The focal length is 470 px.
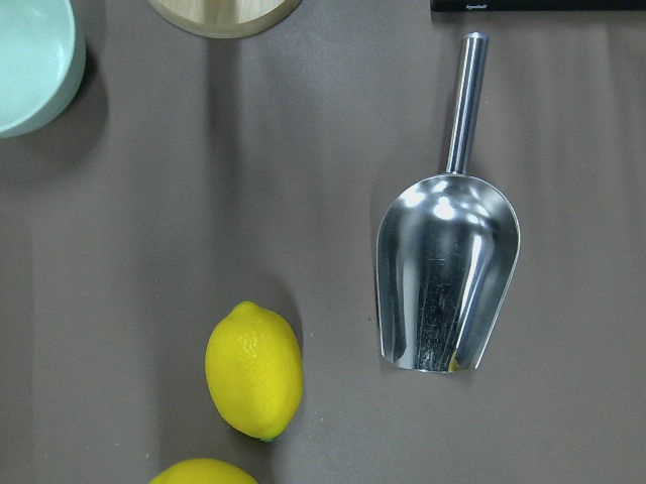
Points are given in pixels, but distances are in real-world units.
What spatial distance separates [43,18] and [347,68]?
233mm

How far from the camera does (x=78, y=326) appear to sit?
1.166ft

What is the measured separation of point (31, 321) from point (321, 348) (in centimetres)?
22.2

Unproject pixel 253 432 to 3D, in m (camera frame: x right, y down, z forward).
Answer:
(-0.046, 0.124, 0.302)

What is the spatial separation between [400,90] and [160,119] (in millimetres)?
187

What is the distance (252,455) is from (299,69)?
0.976 ft

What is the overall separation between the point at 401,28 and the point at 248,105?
13.3 cm

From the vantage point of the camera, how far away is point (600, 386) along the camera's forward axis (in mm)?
352

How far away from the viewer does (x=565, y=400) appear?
352 mm

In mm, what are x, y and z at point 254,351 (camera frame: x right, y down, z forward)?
(-44, 71, 297)

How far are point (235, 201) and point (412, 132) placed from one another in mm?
146

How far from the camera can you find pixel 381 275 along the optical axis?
0.34 m

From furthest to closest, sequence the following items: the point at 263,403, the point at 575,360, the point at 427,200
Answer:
the point at 575,360 → the point at 427,200 → the point at 263,403

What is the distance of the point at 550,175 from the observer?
358mm

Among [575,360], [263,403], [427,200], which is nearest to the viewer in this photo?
[263,403]

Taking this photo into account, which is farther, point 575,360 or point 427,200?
point 575,360

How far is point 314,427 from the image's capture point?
0.35m

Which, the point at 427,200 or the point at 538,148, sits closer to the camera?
the point at 427,200

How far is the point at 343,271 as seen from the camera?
356 mm

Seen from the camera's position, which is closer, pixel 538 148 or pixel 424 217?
pixel 424 217

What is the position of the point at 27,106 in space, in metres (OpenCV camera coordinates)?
(-0.226, -0.102, 0.355)

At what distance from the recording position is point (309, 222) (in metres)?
0.36

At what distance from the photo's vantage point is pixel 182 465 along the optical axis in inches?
12.51
